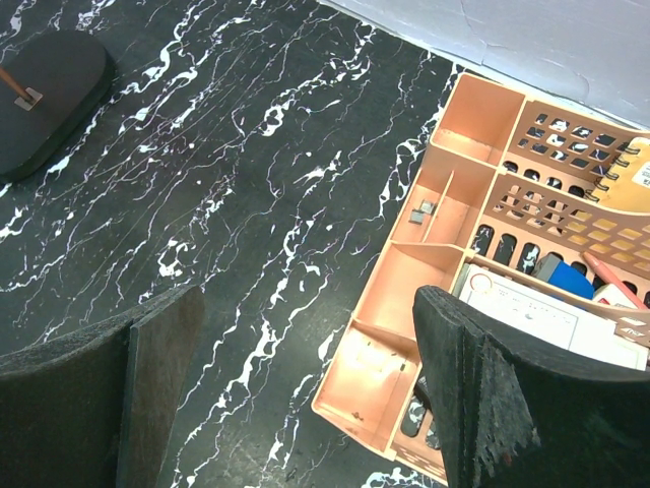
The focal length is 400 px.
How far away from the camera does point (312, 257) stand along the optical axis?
41.1 cm

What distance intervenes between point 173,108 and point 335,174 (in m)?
0.21

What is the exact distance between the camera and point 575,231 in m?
0.36

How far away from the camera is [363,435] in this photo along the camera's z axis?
311mm

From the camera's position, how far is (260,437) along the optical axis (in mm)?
362

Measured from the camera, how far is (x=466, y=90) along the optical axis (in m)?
0.38

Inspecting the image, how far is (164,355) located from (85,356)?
0.04 metres

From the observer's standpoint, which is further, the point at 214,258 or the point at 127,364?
the point at 214,258

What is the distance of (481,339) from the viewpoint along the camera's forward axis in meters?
0.09

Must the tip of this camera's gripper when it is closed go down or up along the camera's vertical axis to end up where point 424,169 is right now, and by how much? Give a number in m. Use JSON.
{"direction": "up", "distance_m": 0.093}

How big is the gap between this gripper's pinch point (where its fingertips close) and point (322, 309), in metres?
0.25

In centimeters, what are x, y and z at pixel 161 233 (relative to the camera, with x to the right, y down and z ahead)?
(-17.6, -1.5, 42.7)

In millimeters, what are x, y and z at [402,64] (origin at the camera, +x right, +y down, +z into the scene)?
(93, -220, 479)

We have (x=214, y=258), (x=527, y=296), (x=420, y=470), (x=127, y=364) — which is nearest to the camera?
(x=127, y=364)

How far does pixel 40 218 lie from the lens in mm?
440

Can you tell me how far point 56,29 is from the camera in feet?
1.72

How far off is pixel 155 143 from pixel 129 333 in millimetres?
421

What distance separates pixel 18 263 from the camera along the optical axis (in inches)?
16.73

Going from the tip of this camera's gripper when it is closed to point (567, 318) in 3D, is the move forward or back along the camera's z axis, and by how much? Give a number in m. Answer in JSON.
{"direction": "forward", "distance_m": 0.146}

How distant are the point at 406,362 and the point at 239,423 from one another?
16.5 cm

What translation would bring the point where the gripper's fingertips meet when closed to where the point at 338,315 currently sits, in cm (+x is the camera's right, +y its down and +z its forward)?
(2.1, 5.0, 24.3)

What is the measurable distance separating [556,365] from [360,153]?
393mm

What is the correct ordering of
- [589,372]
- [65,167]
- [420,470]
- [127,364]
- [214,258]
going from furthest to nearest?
1. [65,167]
2. [214,258]
3. [420,470]
4. [127,364]
5. [589,372]

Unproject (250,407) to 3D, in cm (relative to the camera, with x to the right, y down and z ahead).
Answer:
(-7.0, 14.8, 37.0)

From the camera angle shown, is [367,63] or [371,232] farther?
[367,63]

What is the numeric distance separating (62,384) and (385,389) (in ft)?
1.09

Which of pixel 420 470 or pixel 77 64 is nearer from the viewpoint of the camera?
pixel 420 470
